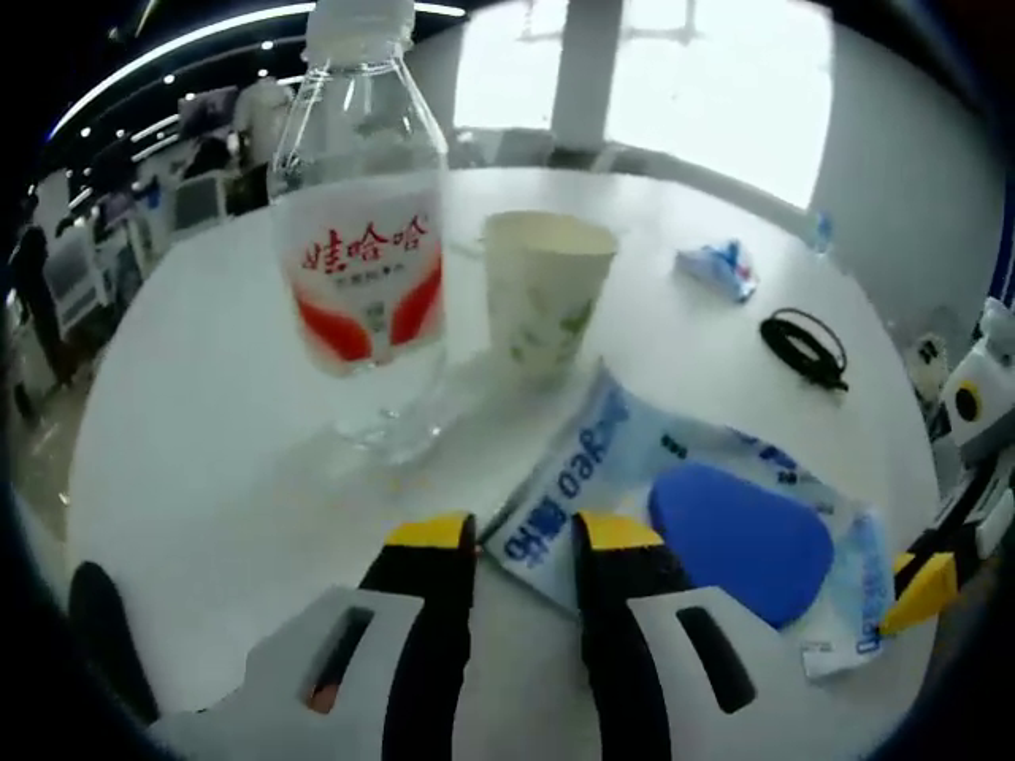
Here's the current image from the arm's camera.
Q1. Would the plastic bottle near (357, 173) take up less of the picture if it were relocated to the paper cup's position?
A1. Yes

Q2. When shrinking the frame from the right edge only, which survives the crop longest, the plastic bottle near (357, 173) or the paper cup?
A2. The plastic bottle

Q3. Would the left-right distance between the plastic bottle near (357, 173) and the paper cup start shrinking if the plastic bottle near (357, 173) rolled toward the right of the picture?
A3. Yes

